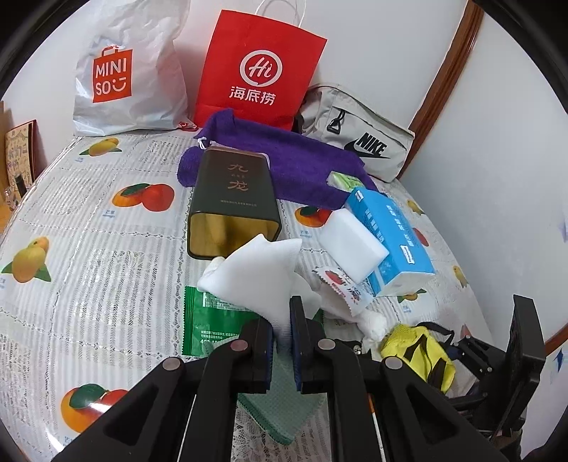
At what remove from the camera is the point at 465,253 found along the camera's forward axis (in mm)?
506

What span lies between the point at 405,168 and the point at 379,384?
2.867 feet

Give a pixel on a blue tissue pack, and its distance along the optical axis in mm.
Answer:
(391, 242), 239 mm

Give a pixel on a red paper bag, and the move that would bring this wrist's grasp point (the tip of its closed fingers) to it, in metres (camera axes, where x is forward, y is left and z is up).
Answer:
[259, 68], offset (0.194, 0.041, 0.390)

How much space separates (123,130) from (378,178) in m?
0.628

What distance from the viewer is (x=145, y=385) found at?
5.1cm

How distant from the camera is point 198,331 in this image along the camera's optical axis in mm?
151

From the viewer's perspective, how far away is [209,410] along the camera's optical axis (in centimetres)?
4.5

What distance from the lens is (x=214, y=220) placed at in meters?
0.170

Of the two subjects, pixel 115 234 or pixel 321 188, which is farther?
pixel 321 188

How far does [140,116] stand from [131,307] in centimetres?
33.7

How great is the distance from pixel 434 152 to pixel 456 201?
20.1 centimetres

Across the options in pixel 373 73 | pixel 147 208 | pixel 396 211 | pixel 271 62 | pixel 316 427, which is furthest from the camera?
pixel 373 73

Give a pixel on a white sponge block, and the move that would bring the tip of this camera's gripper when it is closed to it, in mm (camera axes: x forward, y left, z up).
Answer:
(353, 243), offset (103, -82, 38)

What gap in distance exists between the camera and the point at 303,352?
0.073 meters

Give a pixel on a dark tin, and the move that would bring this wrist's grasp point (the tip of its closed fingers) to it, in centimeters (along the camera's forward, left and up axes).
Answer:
[233, 199], offset (4.9, 4.0, 7.5)

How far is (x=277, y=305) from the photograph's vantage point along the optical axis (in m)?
0.113

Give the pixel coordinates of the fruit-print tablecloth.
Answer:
[89,220]

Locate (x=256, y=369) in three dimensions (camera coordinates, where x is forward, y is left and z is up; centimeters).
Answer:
(6.9, 0.9, -4.4)

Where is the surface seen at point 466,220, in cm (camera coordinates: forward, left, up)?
(50.0, -58.9, 8.3)

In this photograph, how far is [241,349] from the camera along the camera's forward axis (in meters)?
0.075

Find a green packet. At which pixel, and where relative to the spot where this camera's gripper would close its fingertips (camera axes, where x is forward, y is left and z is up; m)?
(209, 320), offset (0.027, 0.055, -0.023)

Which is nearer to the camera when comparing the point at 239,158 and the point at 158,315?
the point at 158,315
